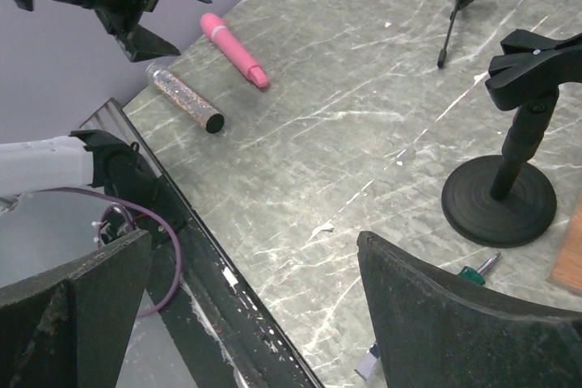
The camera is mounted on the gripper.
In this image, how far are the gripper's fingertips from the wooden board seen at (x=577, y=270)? 36.3 cm
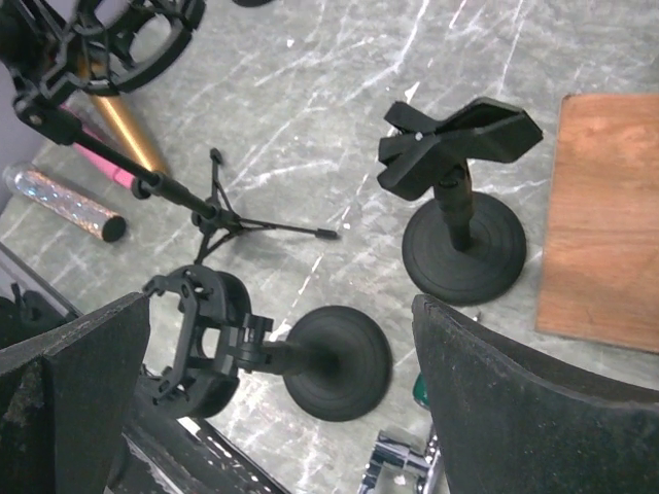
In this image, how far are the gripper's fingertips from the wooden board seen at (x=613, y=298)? 33.5 cm
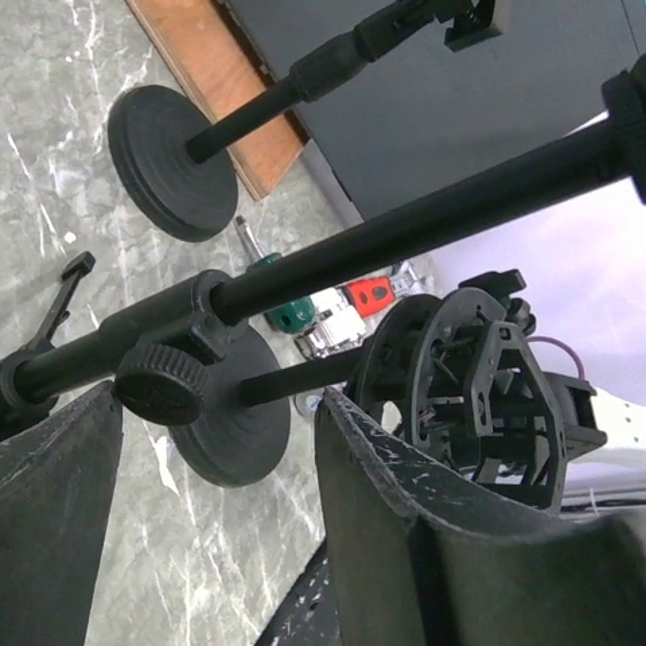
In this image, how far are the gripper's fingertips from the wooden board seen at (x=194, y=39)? 38.4 cm
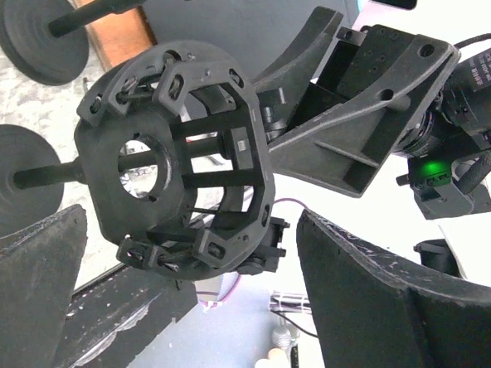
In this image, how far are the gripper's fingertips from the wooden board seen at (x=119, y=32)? 40.9 cm
